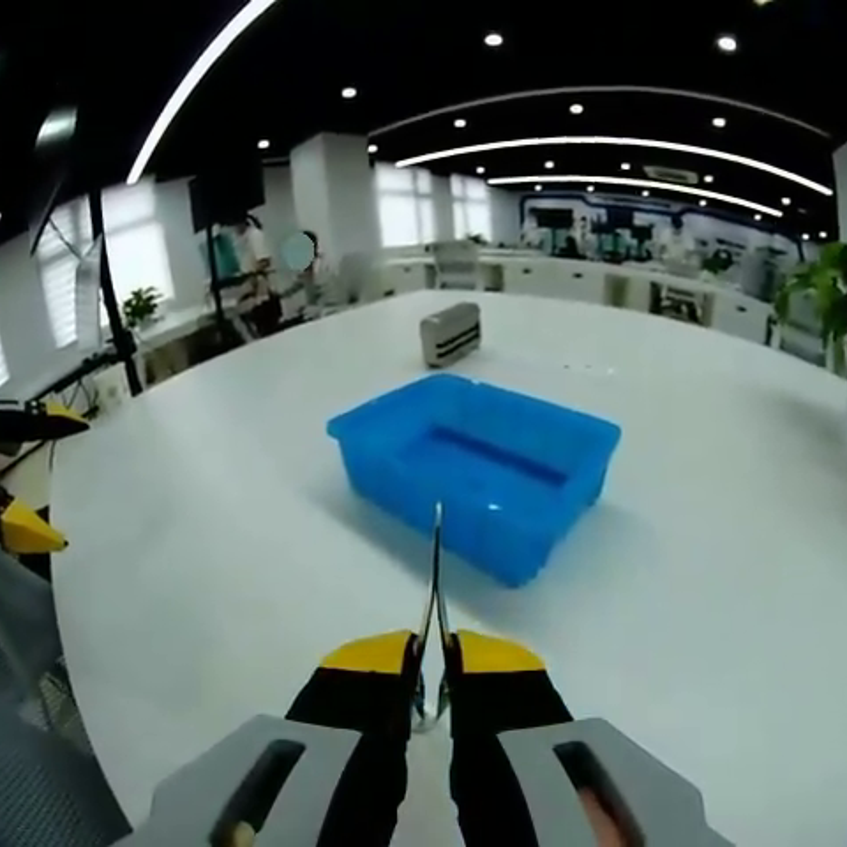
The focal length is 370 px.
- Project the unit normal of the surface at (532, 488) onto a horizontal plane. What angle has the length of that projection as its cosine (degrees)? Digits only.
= 88
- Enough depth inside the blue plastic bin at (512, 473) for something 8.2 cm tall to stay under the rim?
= No.
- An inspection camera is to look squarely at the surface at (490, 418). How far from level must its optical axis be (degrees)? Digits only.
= 9
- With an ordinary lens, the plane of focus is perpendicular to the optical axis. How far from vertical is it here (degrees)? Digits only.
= 28
